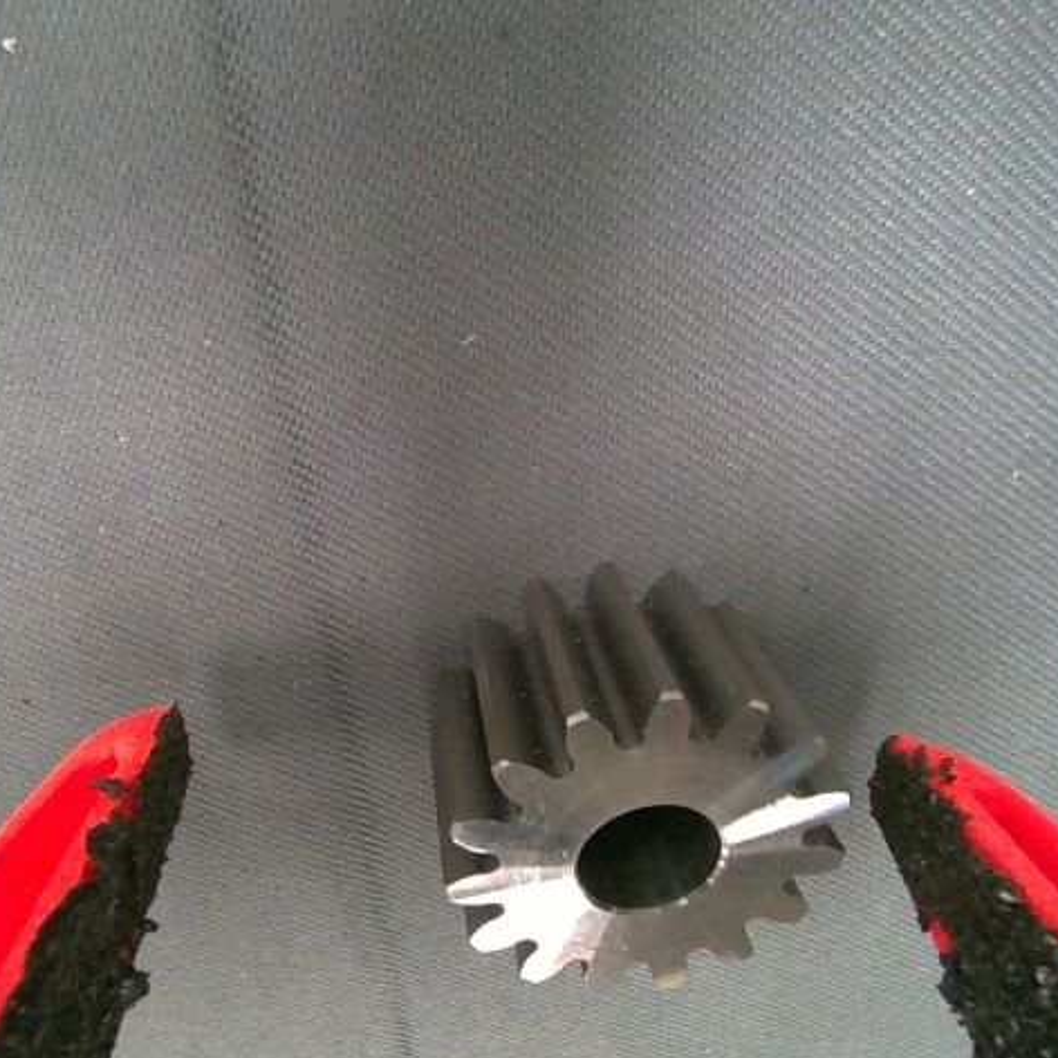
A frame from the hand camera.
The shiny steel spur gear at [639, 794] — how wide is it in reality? 0.038 m
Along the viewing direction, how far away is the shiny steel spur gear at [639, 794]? 0.080 m
